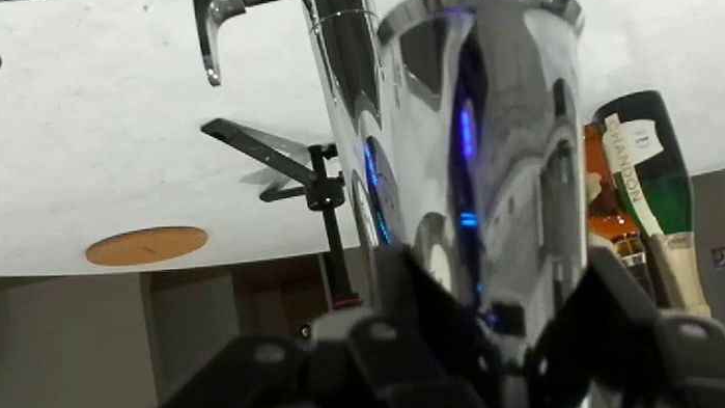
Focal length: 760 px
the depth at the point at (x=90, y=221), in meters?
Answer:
1.094
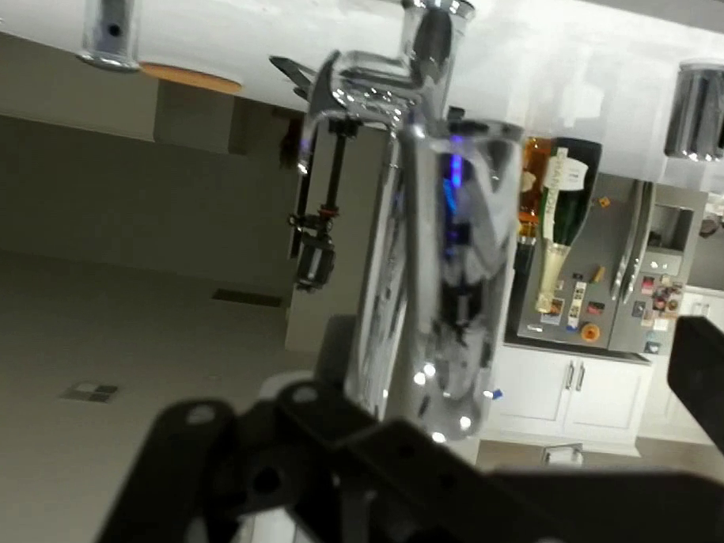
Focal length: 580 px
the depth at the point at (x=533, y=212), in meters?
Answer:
1.198
